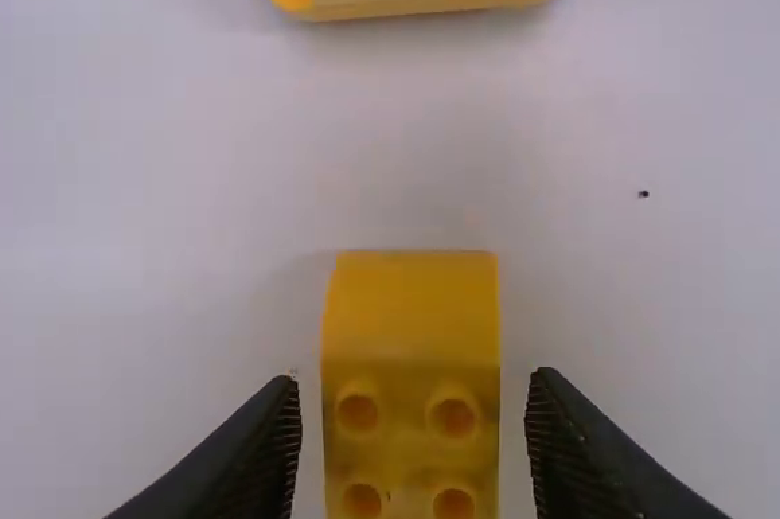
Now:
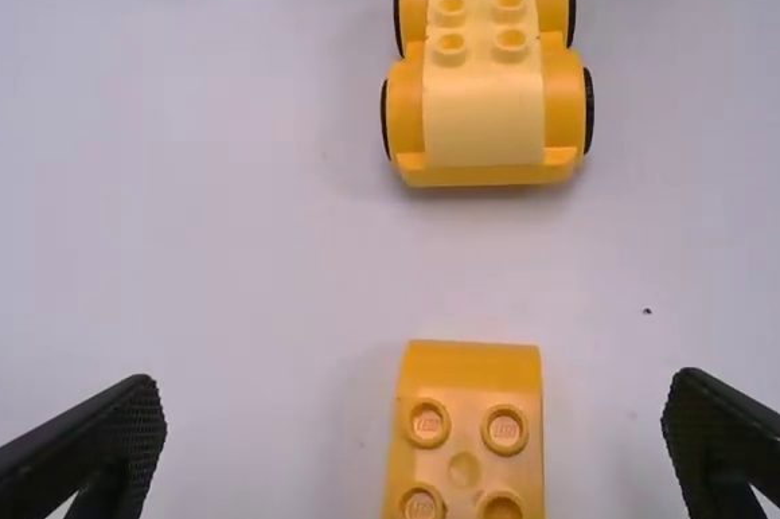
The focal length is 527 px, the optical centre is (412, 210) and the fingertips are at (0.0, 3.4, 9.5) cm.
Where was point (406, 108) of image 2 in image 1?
out of view
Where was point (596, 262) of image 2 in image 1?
[585, 121]
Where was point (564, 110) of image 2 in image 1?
out of view
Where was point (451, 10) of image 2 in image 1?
out of view
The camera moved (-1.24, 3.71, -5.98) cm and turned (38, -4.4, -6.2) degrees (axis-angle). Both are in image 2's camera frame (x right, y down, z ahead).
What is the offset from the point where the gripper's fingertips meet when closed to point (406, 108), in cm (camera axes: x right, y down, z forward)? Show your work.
In image 1: out of view, so can't triangulate
Depth by eye ~ 14.8 cm
Right of the camera = (x - centre x) * depth / focal length = (406 - 412) * 14.8 / 527 = -0.2 cm
Down from the camera = (y - centre y) * depth / focal length = (108 - 210) * 14.8 / 527 = -2.9 cm
Offset = (right, down, depth) - fingertips = (-0.2, -2.9, 14.8) - (0.0, 3.4, 9.5) = (-0.2, -6.3, 5.3) cm
Between the fingers? no
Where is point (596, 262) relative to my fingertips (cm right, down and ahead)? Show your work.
In image 1: (585, 121)
Lens distortion: small
Without the rotation = (585, 121) rotated by (-38, 4.4, 6.2) degrees = (648, 525)
Parallax in y = 525 - 262 = 263 px
Pixels from centre = 525 - 210 = 315 px
Depth = (focal length * move down - pixels from centre * move ahead) / parallax = (527 * 3.71 - 315 * (-5.98)) / 263 = (1955.17 - (-1883.7)) / 263 = 3838.87 / 263 = 14.6 cm
Right of the camera = (x - centre x) * depth / focal length = (596 - 412) * 14.6 / 527 = 5.1 cm
Down from the camera = (y - centre y) * depth / focal length = (262 - 210) * 14.6 / 527 = 1.4 cm
Offset = (right, down, depth) - fingertips = (5.1, 1.4, 14.6) - (0.0, 3.4, 9.5) = (5.1, -2.0, 5.1) cm
Between the fingers? no
